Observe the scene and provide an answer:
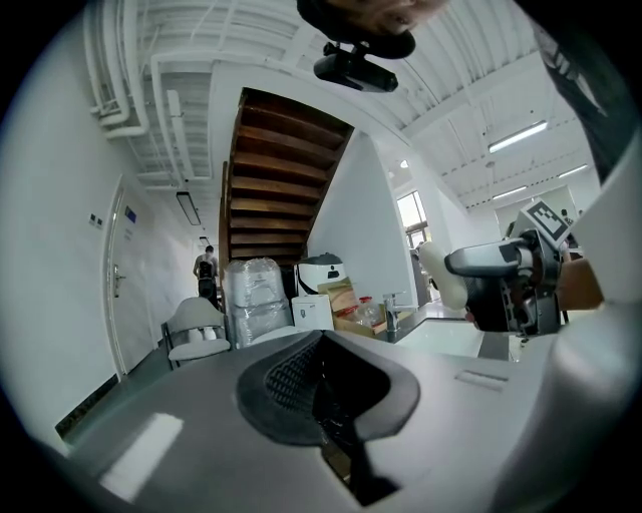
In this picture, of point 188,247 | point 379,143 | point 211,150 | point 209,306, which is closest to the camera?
point 209,306

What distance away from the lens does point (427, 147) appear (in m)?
1.948

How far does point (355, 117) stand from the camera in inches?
49.04

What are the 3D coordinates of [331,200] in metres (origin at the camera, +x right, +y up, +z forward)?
(0.122, 0.784, 2.054)

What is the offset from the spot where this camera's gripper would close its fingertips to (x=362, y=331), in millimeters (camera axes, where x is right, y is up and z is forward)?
(275, -481, 890)

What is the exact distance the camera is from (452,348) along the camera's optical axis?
0.409m

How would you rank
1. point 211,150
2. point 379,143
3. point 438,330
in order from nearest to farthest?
point 438,330 → point 211,150 → point 379,143

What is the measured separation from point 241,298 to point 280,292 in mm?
382

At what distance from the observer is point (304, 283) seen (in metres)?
1.652

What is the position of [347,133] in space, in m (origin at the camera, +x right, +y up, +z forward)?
(0.304, 1.516, 1.554)

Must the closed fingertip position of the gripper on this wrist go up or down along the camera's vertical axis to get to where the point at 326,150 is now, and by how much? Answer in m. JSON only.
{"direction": "up", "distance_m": 1.391}

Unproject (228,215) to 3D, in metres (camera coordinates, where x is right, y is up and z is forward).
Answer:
(-1.188, 0.512, 1.692)

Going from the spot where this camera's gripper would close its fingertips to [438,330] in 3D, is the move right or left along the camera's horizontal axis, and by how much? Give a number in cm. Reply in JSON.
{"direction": "right", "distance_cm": 52.7}

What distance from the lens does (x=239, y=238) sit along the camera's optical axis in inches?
81.20

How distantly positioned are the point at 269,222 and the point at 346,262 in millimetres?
1241

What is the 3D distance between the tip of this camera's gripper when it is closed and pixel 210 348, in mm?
1261

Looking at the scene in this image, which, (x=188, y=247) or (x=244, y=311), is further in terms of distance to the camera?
(x=188, y=247)

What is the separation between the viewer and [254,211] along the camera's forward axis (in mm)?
1889

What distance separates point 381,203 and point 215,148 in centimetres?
196.8

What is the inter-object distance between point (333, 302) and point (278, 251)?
5.340 feet

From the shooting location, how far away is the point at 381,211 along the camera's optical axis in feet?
4.817

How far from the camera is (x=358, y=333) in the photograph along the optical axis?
3.397ft

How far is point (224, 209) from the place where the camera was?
2.069m

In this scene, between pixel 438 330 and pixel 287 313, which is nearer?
pixel 438 330

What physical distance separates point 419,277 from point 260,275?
1957 mm

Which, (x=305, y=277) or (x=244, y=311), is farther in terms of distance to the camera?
(x=305, y=277)

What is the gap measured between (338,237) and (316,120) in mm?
1459
